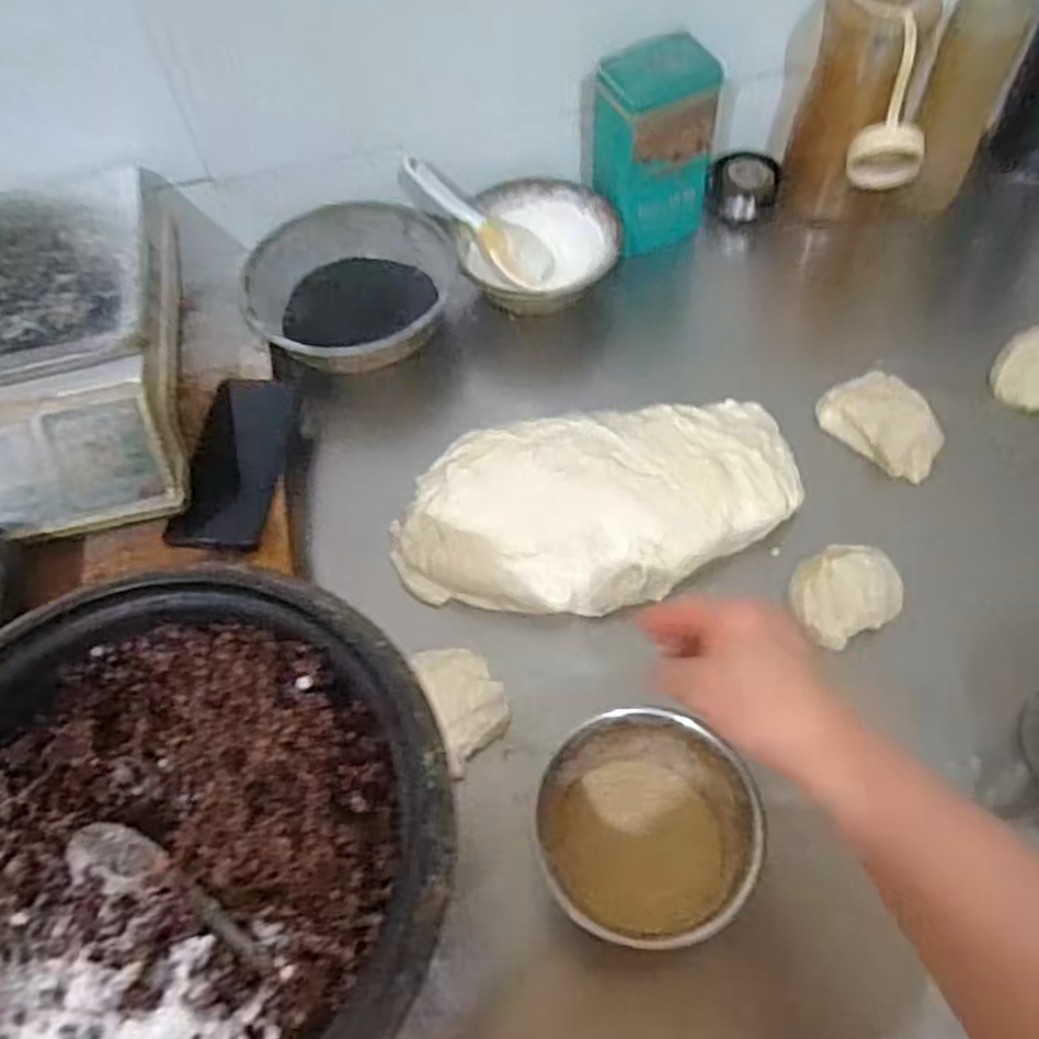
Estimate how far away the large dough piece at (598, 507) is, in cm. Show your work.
Opposite edges: (391, 538), (805, 489)
Actual size parallel to the image plane ≈ 33.2 cm
Size in the image = √((805 − 391)² + (538 − 489)²) = 417 px
Focal length ≈ 840 px
Distance from the camera = focal length × actual size ÷ size in the image = 840 × 33.2 ÷ 417 = 66.9 cm
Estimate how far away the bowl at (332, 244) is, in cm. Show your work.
Opposite edges: (241, 281), (457, 281)
Actual size parallel to the image plane ≈ 19.9 cm
Size in the image = 457 − 241 = 216 px
Distance from the camera = focal length × actual size ÷ size in the image = 840 × 19.9 ÷ 216 = 77.4 cm
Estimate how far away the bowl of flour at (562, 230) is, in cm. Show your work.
Opposite edges: (451, 229), (620, 229)
Actual size parallel to the image plane ≈ 15.8 cm
Size in the image = 620 − 451 = 169 px
Distance from the camera = focal length × actual size ÷ size in the image = 840 × 15.8 ÷ 169 = 78.5 cm
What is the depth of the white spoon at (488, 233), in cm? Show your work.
Opposite edges: (401, 160), (549, 280)
Actual size parallel to the image plane ≈ 18.3 cm
Size in the image = √((549 − 401)² + (280 − 160)²) = 191 px
Distance from the camera = focal length × actual size ÷ size in the image = 840 × 18.3 ÷ 191 = 80.5 cm
